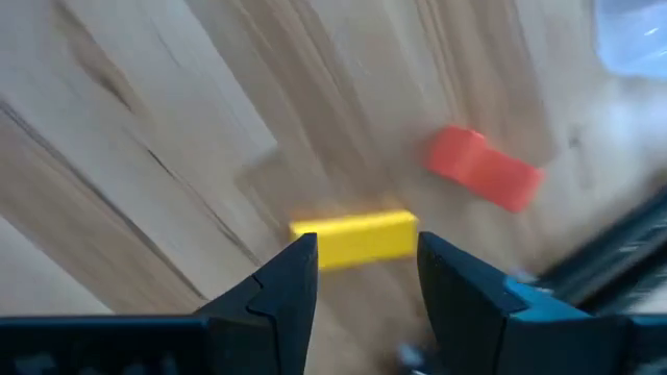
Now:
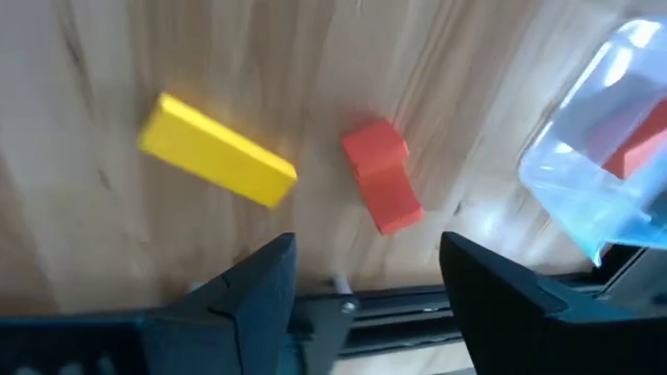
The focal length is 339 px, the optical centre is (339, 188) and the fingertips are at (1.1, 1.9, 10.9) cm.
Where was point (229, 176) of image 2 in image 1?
[375, 250]
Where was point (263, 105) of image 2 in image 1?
[354, 185]
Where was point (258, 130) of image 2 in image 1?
[364, 203]
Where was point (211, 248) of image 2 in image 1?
[393, 313]
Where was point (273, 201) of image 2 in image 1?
[413, 246]
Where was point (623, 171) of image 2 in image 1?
out of view
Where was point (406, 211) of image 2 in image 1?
[524, 180]
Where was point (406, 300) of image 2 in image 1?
[595, 252]
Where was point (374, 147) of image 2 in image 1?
[454, 153]
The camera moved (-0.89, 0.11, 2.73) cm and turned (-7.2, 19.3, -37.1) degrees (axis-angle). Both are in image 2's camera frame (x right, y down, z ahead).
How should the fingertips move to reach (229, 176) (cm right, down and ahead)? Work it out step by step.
In image 1: (375, 250)
Lens distortion: small
With the camera's turn undone = (375, 250) rotated by (7.2, -19.3, 37.1) degrees = (235, 183)
Shift in y = 183 - 176 = 7 px, too small to triangulate
Estimated depth ≈ 17.4 cm
Right of the camera = (x - centre x) * depth / focal length = (229 - 339) * 17.4 / 339 = -5.6 cm
Down from the camera = (y - centre y) * depth / focal length = (176 - 188) * 17.4 / 339 = -0.6 cm
Offset = (right, down, depth) - fingertips = (-5.6, -0.6, 17.4) - (1.1, 1.9, 10.9) = (-6.7, -2.5, 6.5) cm
Between the fingers? no
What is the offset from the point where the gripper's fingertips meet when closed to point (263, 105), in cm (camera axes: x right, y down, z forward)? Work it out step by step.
In image 1: (354, 185)
Lens distortion: small, but the shift is too small to rely on once the turn is undone
Estimated depth ≈ 17.2 cm
Right of the camera = (x - centre x) * depth / focal length = (263 - 339) * 17.2 / 339 = -3.9 cm
Down from the camera = (y - centre y) * depth / focal length = (105 - 188) * 17.2 / 339 = -4.2 cm
Offset = (right, down, depth) - fingertips = (-3.9, -4.2, 17.2) - (1.1, 1.9, 10.9) = (-5.0, -6.1, 6.3) cm
Between the fingers? no
